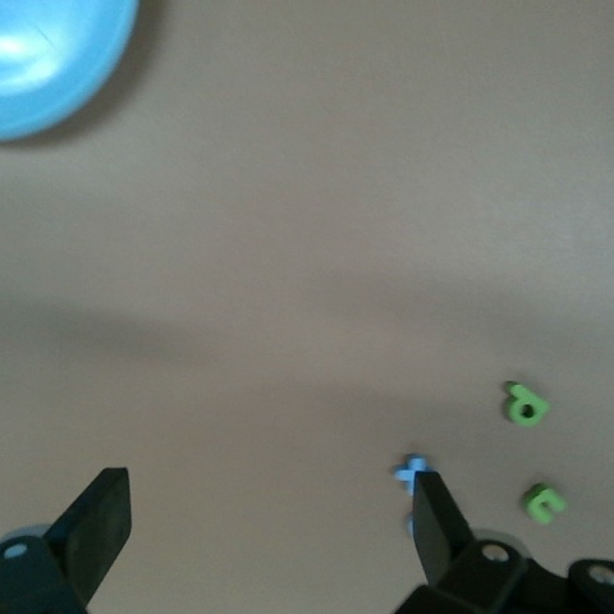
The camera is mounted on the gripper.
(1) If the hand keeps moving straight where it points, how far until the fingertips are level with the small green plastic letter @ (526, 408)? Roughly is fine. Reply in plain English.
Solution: The forward offset of the small green plastic letter @ (526, 408) from the gripper's fingertips along the gripper's pointing direction is 20 cm.
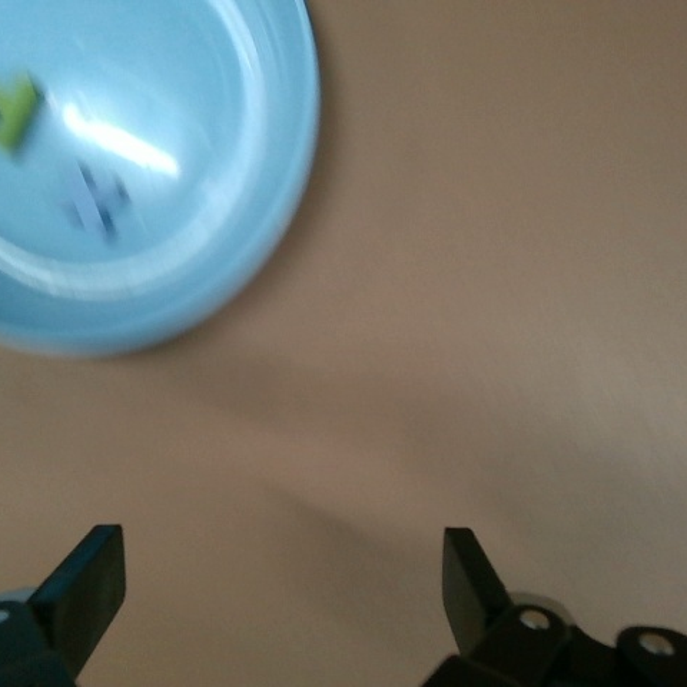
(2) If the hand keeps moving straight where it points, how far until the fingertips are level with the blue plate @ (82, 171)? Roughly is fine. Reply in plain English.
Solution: The forward offset of the blue plate @ (82, 171) from the gripper's fingertips along the gripper's pointing direction is 8 cm.
